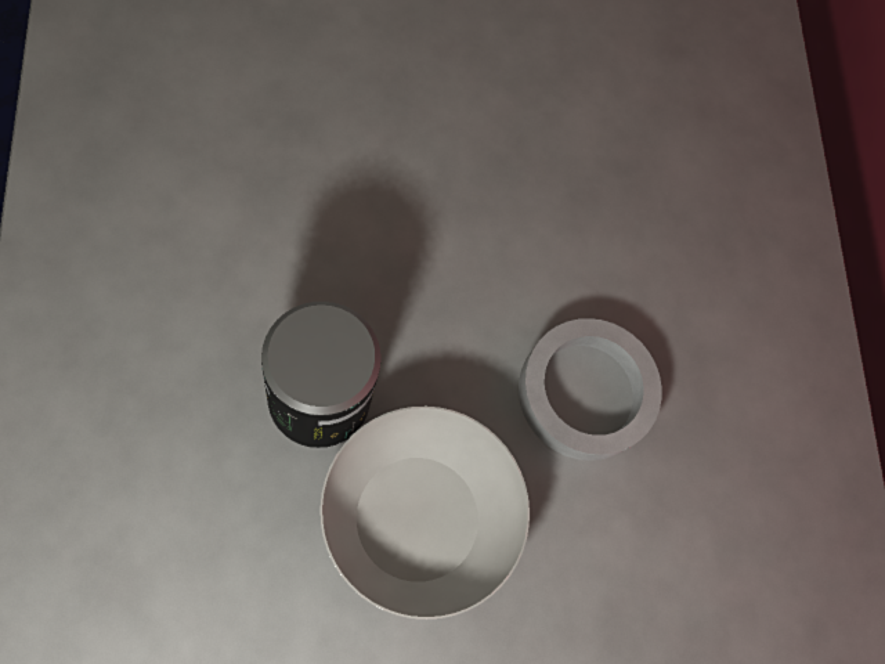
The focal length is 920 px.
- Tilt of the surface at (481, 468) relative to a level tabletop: 54°
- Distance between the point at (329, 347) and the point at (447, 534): 17 cm
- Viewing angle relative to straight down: 20°
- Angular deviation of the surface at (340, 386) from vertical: 90°
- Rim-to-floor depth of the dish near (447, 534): 5 cm
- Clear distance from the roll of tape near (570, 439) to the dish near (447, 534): 4 cm
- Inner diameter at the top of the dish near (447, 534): 14 cm
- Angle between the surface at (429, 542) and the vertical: 90°
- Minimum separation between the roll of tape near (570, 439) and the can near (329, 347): 11 cm
